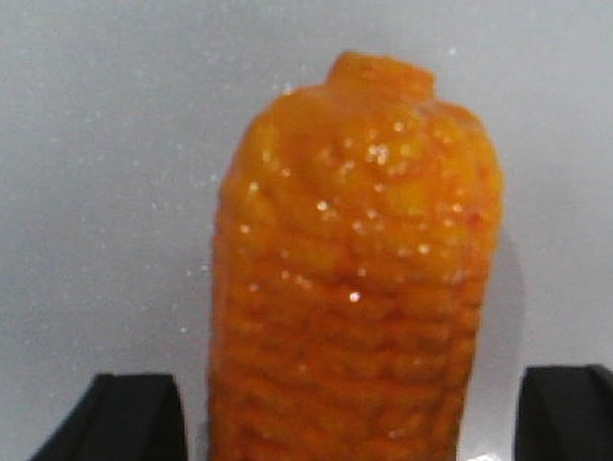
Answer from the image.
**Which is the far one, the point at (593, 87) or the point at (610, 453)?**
The point at (593, 87)

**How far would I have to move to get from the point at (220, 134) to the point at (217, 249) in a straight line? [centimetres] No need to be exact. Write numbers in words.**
Four centimetres

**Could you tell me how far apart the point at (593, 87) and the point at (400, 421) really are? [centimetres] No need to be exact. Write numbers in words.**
Eight centimetres

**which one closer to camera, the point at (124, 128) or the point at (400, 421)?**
The point at (400, 421)

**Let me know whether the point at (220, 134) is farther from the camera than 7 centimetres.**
Yes

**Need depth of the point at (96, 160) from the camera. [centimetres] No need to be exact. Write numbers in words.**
Fifteen centimetres

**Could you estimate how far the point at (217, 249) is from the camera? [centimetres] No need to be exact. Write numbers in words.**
Eleven centimetres

